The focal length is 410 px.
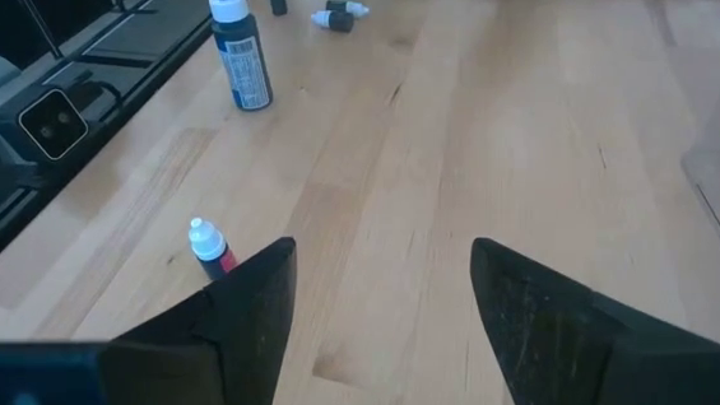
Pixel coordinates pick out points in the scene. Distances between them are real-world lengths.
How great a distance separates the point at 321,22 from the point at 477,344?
374 mm

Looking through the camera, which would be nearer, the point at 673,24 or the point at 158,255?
the point at 158,255

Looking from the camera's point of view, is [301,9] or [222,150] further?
[301,9]

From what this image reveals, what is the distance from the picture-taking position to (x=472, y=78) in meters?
0.37

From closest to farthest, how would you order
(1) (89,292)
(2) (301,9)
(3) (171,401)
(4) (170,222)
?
(3) (171,401), (1) (89,292), (4) (170,222), (2) (301,9)

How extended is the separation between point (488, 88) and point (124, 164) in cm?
30.9

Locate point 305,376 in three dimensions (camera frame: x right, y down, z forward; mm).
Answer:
(-27, 87, 208)

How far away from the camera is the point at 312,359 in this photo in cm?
21.3

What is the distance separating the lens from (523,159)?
0.30m

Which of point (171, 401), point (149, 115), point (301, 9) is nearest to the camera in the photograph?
point (171, 401)

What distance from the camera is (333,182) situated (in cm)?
29.6

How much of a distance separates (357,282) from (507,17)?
0.36 metres

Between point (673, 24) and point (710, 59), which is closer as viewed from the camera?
point (710, 59)

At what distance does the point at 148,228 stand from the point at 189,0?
377mm

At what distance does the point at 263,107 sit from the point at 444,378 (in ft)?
0.85

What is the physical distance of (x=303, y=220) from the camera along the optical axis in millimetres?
274

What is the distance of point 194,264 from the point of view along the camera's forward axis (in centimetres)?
25.5

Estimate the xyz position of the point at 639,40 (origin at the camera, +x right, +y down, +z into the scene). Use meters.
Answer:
(0.271, -0.158, 0.400)

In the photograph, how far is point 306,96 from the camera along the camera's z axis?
0.37 m

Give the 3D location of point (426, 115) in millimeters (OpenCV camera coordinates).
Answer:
(55, -72, 341)

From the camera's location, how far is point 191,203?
0.29 metres

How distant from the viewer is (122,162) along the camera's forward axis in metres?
0.32

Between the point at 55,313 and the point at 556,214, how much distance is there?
0.31 meters
